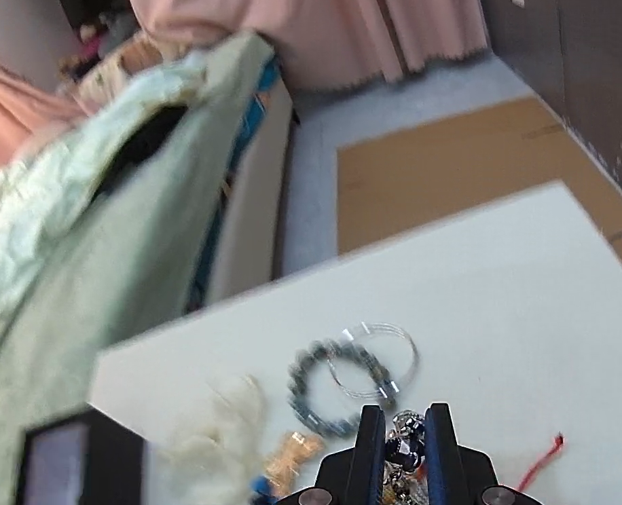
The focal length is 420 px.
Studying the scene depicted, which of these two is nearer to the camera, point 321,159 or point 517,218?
point 517,218

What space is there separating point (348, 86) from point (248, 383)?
1.542m

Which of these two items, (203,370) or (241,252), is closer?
(203,370)

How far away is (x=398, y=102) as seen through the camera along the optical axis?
1438mm

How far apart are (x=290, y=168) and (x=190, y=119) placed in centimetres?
61.2

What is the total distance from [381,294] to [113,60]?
1.817 meters

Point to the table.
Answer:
[531,320]

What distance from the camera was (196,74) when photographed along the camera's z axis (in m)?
0.815

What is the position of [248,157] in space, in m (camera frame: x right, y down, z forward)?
(-0.153, -0.226, 0.979)

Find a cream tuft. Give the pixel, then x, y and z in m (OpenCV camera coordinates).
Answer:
[218,442], at (-0.064, 0.118, 0.246)

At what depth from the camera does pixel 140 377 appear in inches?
12.78

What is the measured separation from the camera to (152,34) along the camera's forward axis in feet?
4.365

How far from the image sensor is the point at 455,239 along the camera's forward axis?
26.8 centimetres

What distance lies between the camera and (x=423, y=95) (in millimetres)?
1405

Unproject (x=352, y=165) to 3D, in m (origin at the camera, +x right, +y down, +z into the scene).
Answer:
(0.119, -0.265, 1.248)

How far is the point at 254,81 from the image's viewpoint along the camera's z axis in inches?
45.94

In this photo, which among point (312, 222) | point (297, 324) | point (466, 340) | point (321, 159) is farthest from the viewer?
point (321, 159)

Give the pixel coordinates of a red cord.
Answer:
(538,459)

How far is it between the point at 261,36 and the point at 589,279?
146.1 cm

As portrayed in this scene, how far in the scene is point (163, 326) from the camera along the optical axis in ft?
1.661

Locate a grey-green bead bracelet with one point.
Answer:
[321,387]
